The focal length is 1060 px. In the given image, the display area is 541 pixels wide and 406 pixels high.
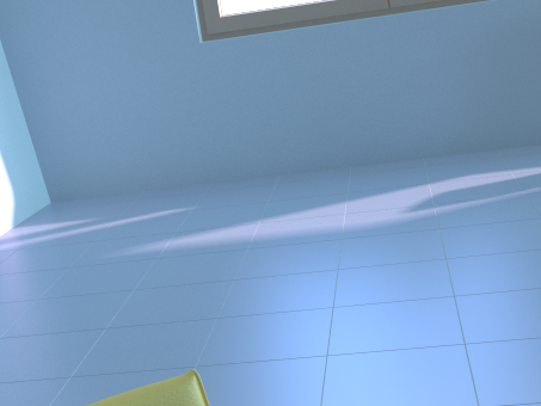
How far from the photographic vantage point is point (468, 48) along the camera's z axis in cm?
509

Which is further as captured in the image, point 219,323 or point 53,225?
point 53,225

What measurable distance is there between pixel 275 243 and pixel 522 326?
1.35 m

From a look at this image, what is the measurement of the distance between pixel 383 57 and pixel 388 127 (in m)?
0.34

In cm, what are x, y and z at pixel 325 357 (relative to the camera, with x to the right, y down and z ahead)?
(14, 40, 283)

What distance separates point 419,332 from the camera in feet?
9.57

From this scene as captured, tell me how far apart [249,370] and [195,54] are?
2704 mm

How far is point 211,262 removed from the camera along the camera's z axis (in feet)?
12.8

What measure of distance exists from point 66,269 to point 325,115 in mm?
1703

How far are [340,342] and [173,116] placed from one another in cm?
260

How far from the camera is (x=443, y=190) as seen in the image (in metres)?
4.51

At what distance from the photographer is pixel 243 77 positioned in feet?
17.1

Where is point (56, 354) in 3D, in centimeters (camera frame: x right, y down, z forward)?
(-63, 44, 314)

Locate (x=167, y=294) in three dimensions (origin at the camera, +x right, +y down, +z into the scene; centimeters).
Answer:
(-35, 31, 358)

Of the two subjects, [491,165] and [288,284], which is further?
[491,165]

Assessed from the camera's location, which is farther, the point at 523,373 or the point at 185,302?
the point at 185,302

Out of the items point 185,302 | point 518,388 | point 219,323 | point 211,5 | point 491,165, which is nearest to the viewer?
point 518,388

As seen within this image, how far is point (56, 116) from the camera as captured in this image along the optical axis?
5367 mm

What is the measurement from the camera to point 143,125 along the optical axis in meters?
5.33

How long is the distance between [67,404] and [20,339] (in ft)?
2.06

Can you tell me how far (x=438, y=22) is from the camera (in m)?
5.08

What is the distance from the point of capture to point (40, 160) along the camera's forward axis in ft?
17.8

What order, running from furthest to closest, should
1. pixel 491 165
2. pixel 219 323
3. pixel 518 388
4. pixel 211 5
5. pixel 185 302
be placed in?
1. pixel 211 5
2. pixel 491 165
3. pixel 185 302
4. pixel 219 323
5. pixel 518 388
